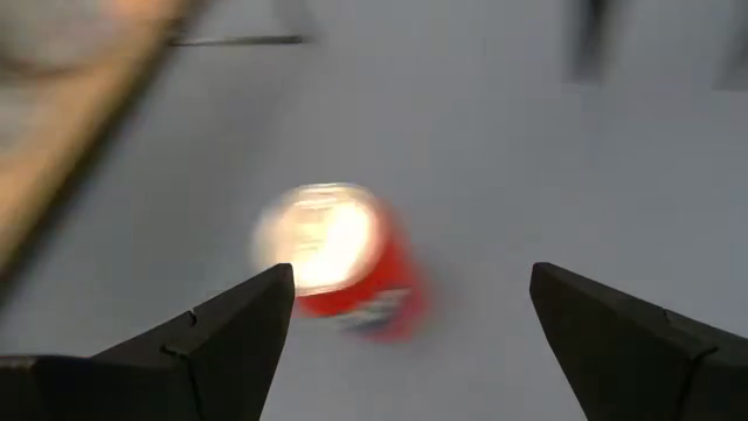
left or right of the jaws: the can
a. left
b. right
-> a
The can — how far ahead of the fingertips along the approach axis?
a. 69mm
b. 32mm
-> a
